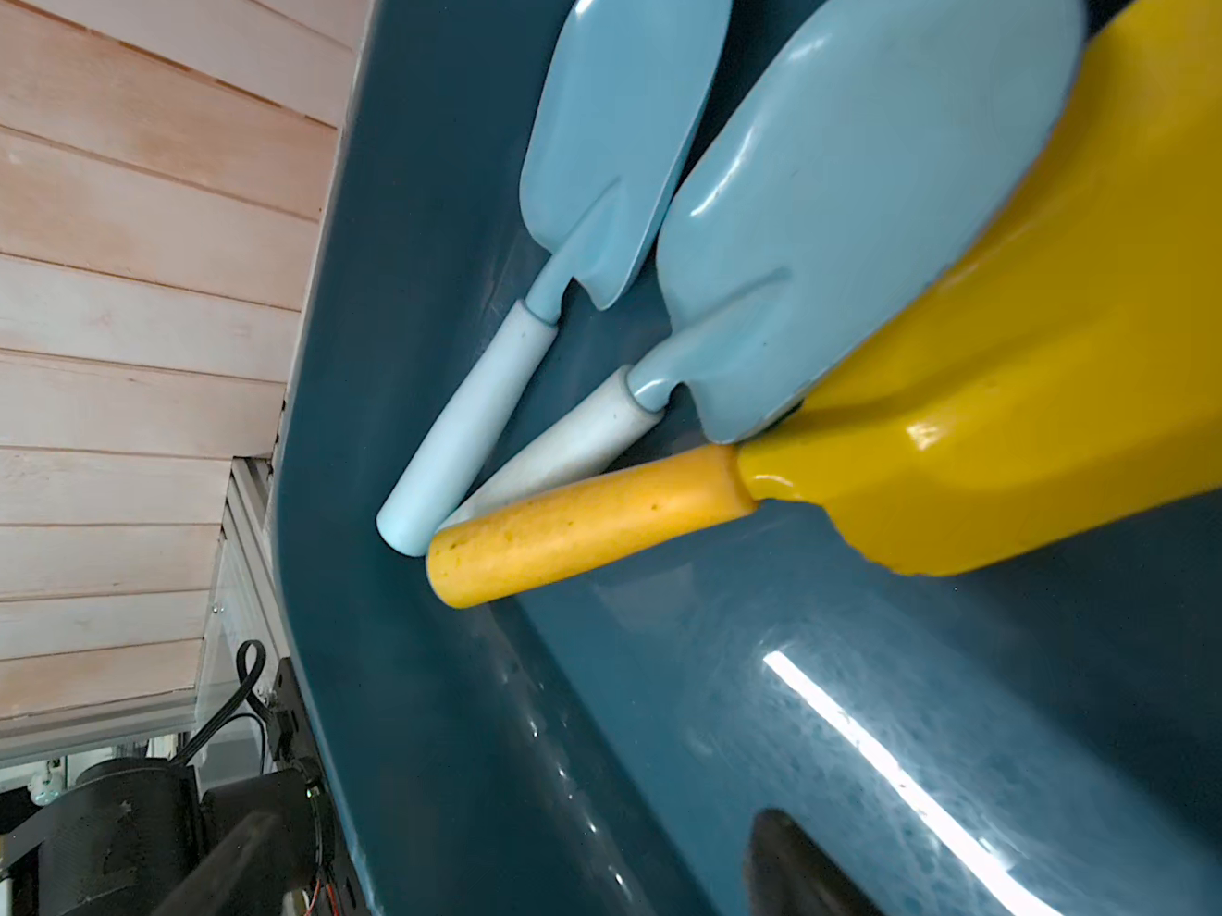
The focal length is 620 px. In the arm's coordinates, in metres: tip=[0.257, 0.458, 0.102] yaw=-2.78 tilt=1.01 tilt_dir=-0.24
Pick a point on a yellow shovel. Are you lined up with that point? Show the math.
Yellow shovel: at (1181, 331)
Where the gripper would land, going straight down: (812, 738)
Offset right in the image ~ 0.065 m
Offset up in the image ~ 0.072 m
Image right, in the arm's axes = (cos(yaw), sin(yaw)) = (cos(-2.78), sin(-2.78)) = (-0.935, -0.354)
Image up, in the arm's axes = (-sin(yaw), cos(yaw)) = (0.354, -0.935)
Move = offset right * image right + offset up * image up = 0.065 * (-0.935, -0.354) + 0.072 * (0.354, -0.935) = (-0.035, -0.090) m
Goal = tip + move = (0.257, 0.458) + (-0.035, -0.090) = (0.222, 0.368) m
Length of the move = sqrt((-0.035)**2 + (-0.090)**2) = 0.097 m
Lined up (within 0.02 m)? 0.097 >= 0.02, so no
